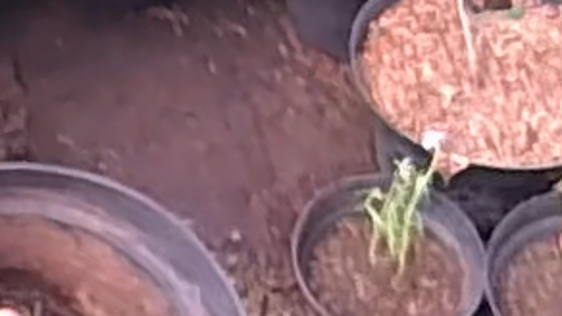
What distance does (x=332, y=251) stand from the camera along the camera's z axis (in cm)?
96.1

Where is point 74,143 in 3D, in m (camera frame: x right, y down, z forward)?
(-0.201, -0.014, 1.127)

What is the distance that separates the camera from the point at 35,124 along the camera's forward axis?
1129 mm

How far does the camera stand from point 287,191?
111.3 cm

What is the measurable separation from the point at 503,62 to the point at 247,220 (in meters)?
0.271

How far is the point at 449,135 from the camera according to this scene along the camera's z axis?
3.197 feet

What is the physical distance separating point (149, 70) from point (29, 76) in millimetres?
125

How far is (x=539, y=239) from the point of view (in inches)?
37.63

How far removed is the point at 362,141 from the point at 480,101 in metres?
0.178

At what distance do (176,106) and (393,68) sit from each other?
25.0 cm

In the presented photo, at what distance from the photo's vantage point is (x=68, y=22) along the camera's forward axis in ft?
4.011

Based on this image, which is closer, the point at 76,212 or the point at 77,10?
the point at 76,212

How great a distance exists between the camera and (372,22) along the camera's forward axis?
106.5 cm

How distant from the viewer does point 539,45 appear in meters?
1.061

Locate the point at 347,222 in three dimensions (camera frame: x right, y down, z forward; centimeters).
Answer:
(5.4, 5.3, 97.7)

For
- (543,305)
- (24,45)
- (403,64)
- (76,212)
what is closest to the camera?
(76,212)

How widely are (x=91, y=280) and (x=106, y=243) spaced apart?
0.125ft

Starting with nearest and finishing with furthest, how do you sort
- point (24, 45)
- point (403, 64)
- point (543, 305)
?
point (543, 305), point (403, 64), point (24, 45)

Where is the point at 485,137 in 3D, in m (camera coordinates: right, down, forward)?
(0.170, -0.017, 0.988)

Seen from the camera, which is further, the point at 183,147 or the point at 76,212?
the point at 183,147

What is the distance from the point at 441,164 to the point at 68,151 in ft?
1.246

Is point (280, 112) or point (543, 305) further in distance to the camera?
point (280, 112)

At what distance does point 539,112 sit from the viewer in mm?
1010
